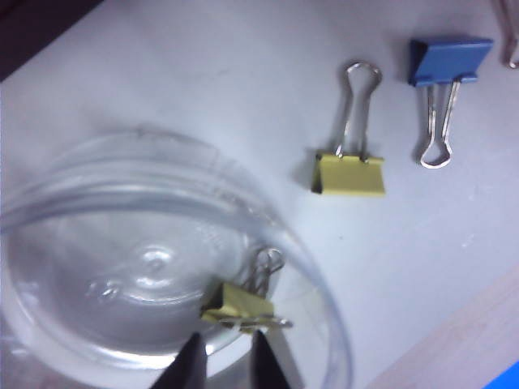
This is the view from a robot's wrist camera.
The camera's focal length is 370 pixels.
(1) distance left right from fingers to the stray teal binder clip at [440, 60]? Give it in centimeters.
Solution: 6.9cm right
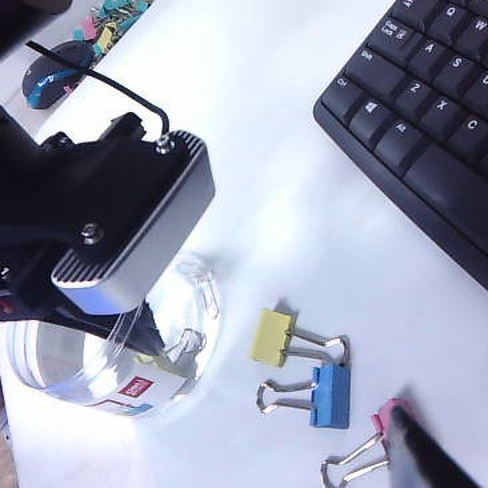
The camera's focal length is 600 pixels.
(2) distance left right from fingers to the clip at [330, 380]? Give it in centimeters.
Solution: 5.4cm right
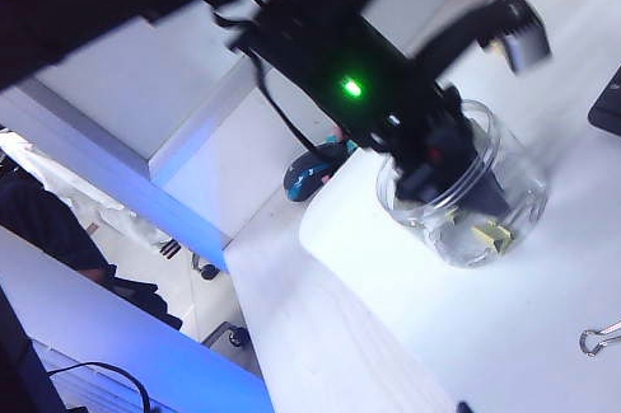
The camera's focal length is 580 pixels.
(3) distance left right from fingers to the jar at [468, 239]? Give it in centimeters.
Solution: 6.9cm right
